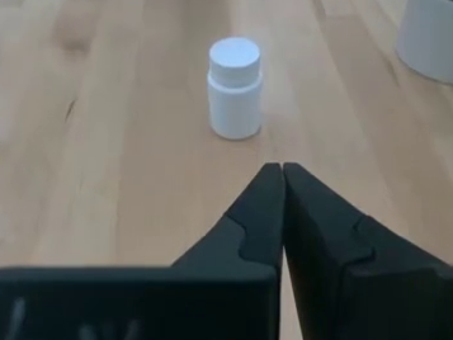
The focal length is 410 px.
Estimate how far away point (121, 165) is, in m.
0.30
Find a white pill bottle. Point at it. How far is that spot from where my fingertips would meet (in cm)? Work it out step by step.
Where the fingertips would meet: pixel (285, 188), depth: about 10.9 cm
White pill bottle: pixel (236, 75), depth: about 27.8 cm
Ahead = object depth - fingertip depth = 27.8 - 10.9 = 16.9 cm
Right of the fingertips: about -1.6 cm
Down from the fingertips: about -4.8 cm
Total distance = sqrt(ahead^2 + right^2 + down^2) = sqrt(16.9^2 + (-1.6)^2 + (-4.8)^2) = 17.6 cm
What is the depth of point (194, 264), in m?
0.06
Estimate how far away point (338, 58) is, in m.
0.39
